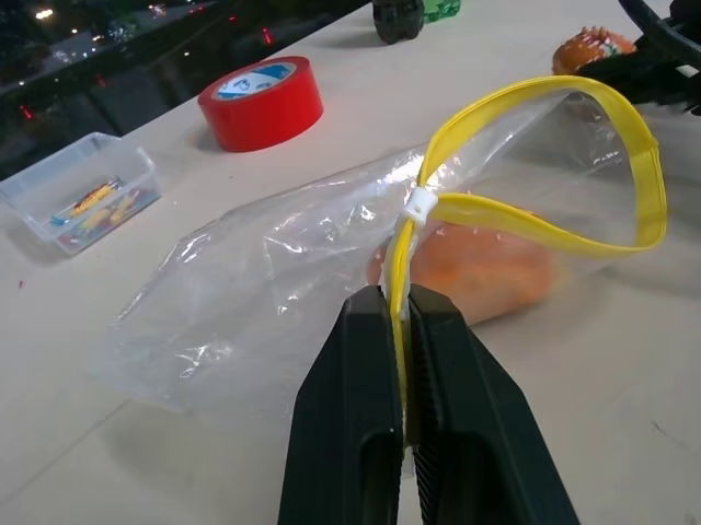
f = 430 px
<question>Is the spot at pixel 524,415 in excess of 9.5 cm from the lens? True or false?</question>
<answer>False</answer>
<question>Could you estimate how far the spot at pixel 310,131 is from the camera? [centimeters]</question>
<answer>38.1 cm</answer>
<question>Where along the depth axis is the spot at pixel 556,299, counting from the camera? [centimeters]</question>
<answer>17.4 cm</answer>
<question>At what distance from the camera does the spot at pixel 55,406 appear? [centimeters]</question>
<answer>20.3 cm</answer>
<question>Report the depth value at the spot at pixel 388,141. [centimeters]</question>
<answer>32.3 cm</answer>
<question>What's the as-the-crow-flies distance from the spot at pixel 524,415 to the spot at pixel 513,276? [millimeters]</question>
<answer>119 mm</answer>
